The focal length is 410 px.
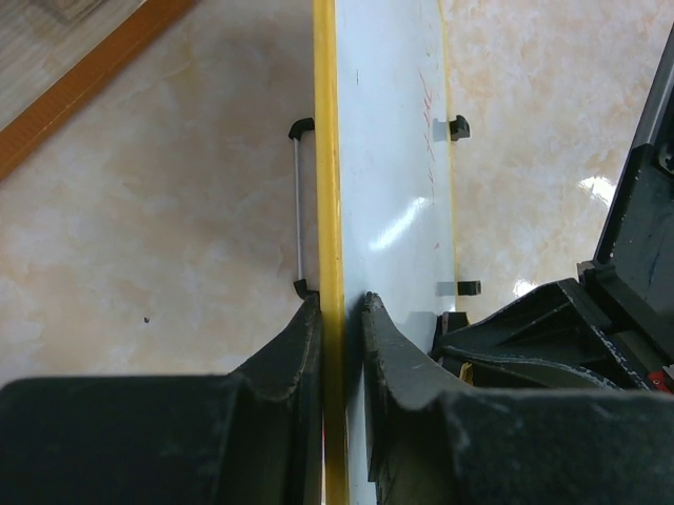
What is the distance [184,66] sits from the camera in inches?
13.21

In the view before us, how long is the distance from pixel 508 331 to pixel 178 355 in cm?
24.1

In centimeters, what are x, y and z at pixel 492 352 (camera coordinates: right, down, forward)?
(8.5, 5.6, 23.1)

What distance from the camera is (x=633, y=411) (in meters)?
0.032

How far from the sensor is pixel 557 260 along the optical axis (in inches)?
17.30

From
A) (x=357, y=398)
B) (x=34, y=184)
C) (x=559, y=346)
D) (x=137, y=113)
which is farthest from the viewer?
(x=137, y=113)

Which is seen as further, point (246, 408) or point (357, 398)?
point (357, 398)

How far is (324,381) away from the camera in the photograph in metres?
0.119

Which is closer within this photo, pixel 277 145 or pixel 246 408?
pixel 246 408

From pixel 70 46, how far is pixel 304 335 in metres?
0.334

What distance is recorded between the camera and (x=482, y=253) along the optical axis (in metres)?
0.411

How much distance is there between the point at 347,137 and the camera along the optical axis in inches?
5.55

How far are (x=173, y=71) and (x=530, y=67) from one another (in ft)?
1.198

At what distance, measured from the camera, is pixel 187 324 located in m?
0.324

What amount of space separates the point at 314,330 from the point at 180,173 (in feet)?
0.876

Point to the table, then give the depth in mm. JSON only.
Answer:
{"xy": [157, 209], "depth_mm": 322}

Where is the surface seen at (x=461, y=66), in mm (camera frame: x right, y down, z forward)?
(122, -191, 418)

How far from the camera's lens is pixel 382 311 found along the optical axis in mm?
124
